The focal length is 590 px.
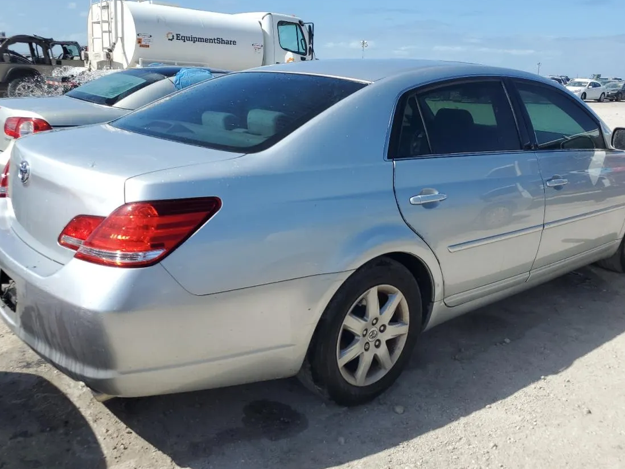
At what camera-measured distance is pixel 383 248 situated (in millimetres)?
2591

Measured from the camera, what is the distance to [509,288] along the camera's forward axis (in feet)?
11.4

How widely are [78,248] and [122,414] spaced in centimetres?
94

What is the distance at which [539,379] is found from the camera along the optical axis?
3.16 m

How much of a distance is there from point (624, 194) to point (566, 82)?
41.7 m

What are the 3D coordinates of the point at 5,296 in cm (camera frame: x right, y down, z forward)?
(-131, 26, 255)

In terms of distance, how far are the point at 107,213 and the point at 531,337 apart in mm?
2708

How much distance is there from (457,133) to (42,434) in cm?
242

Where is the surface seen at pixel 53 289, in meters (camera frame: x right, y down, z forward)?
(-0.94, 0.20, 2.16)

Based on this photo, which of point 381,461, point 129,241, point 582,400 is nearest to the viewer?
point 129,241

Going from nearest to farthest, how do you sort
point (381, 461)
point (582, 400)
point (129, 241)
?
point (129, 241), point (381, 461), point (582, 400)

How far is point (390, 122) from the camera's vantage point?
277cm

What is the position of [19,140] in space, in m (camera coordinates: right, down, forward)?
(-1.41, -0.45, 2.84)

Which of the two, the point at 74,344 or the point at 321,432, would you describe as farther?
the point at 321,432

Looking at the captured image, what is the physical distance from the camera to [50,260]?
89.5 inches

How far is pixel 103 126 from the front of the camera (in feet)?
9.90

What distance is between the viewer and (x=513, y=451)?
8.40ft

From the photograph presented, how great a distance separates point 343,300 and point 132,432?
3.54ft

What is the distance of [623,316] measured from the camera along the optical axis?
3.99 metres

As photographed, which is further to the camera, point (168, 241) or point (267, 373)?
point (267, 373)

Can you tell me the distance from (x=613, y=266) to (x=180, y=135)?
3.64 meters

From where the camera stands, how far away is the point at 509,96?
3.46 m

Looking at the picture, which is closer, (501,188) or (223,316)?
(223,316)
